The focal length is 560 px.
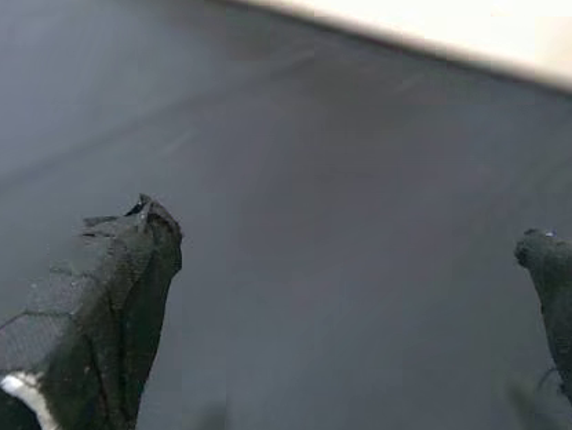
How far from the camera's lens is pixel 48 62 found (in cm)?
27.0

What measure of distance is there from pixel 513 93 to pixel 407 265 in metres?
0.099

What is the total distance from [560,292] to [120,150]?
165 mm

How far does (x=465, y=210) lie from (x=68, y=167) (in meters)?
0.139

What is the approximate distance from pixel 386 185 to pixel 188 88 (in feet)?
0.339

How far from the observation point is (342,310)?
144mm

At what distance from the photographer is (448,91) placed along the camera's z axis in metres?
0.213

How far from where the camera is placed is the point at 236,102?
22.4 centimetres

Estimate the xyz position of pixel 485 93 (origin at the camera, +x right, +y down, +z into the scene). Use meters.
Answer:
(0.077, -0.047, 0.210)

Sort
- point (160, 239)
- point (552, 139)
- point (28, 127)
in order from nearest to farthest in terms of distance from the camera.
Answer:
1. point (160, 239)
2. point (552, 139)
3. point (28, 127)

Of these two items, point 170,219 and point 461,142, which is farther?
point 461,142

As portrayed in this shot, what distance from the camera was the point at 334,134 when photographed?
0.200 meters

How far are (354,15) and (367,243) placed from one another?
0.140 metres

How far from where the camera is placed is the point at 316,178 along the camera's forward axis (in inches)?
7.23

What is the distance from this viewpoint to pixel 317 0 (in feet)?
0.881

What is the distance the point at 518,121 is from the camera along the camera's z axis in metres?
0.194

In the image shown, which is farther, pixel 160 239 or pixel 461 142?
pixel 461 142

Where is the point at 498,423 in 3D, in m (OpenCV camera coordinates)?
(0.043, 0.042, 0.115)

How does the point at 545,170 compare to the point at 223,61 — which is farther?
the point at 223,61

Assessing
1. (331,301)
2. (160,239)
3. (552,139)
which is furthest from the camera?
(552,139)

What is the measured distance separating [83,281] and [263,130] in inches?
5.60

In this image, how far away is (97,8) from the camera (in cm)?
31.2

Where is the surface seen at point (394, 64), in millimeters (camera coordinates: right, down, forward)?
(46, -64, 232)
